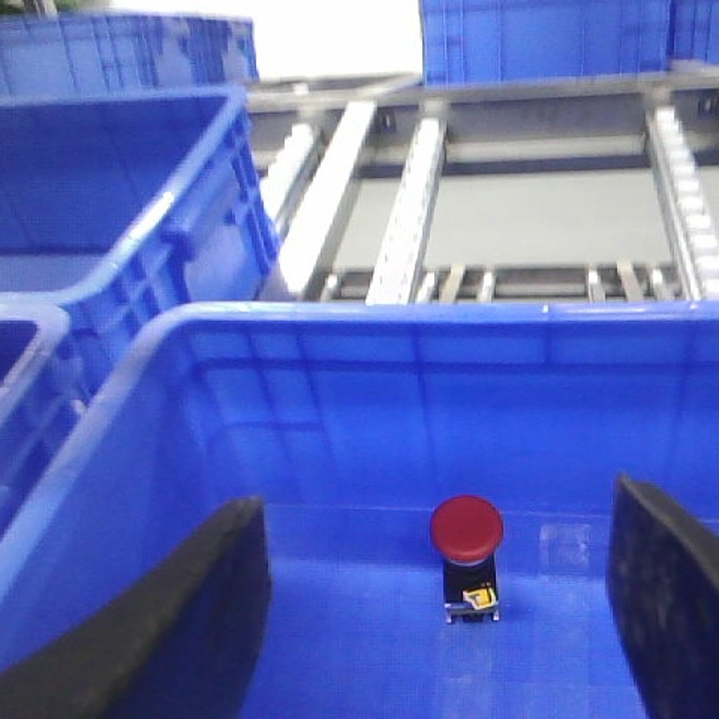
Suppose the image is cut down the middle and the two halves trade places. Would the deep blue plastic crate near (478,41) then sit in the left-hand half?
Yes.

Moving the deep blue plastic crate near (478,41) which way, left or right, would make it less off-centre in the picture?
Left.

